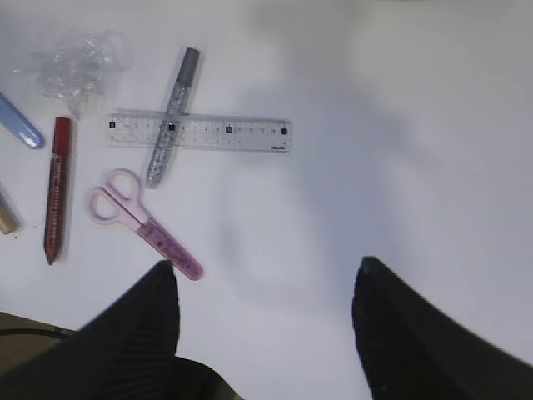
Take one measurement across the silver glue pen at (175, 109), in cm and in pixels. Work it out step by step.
Actual span ≈ 13.0 cm
Edge pixels: (151, 187), (195, 49)
Apparent span = √((195 - 151)² + (187 - 49)²) = 145 px
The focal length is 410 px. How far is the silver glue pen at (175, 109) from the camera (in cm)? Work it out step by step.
Distance from the camera = focal length · actual span / apparent span = 410 · 13.0 / 145 = 36.8 cm
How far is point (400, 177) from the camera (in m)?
0.36
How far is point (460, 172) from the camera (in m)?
0.36
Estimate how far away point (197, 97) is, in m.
0.38
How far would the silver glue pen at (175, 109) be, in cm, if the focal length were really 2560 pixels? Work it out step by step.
Distance from the camera = focal length · actual span / apparent span = 2560 · 13.0 / 145 = 229.5 cm
